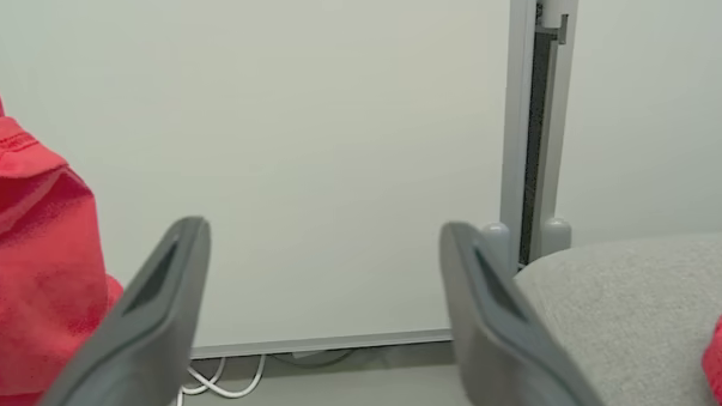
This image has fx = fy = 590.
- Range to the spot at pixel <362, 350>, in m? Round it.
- 0.93 m.
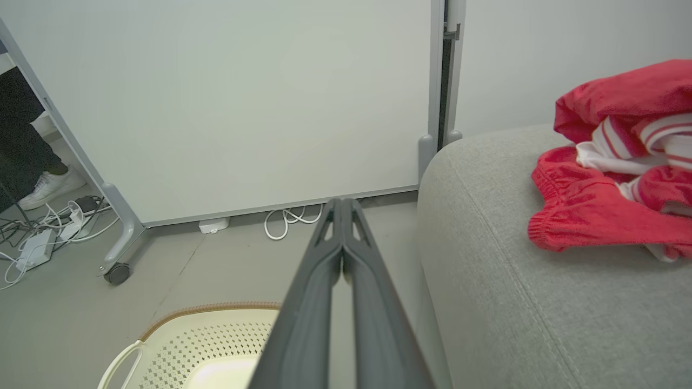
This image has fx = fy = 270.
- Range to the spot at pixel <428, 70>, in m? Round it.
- 0.64 m.
